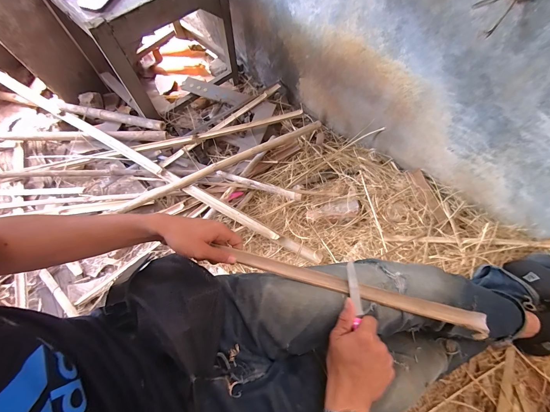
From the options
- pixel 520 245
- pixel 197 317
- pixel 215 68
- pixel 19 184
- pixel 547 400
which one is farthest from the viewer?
pixel 215 68

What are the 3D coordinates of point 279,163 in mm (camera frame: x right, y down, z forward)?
(19, -155, 958)

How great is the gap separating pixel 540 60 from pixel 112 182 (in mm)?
1187

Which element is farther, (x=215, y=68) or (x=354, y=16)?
(x=215, y=68)

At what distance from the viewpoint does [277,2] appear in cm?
81.2

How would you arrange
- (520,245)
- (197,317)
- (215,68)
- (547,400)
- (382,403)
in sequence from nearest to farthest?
(197,317), (382,403), (547,400), (520,245), (215,68)

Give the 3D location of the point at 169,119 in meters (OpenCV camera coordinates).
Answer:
(-0.413, -0.341, 1.046)

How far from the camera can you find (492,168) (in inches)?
27.12

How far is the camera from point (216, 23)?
1108 millimetres

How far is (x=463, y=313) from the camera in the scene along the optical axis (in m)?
0.417

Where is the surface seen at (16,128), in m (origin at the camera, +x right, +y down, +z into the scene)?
(-1.033, -0.313, 1.075)

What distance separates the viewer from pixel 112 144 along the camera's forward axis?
977 millimetres

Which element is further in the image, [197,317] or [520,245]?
[520,245]

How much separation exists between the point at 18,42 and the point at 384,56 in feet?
4.043

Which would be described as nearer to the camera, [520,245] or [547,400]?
[547,400]

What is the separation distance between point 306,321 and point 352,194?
0.539 meters

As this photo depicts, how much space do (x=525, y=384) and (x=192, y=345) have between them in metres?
0.817

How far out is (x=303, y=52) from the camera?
86.4cm

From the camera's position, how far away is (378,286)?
443mm

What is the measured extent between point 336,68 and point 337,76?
27 millimetres

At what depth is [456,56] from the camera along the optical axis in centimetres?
56.6

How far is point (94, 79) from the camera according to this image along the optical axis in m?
1.120

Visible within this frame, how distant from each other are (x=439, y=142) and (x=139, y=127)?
1032 mm
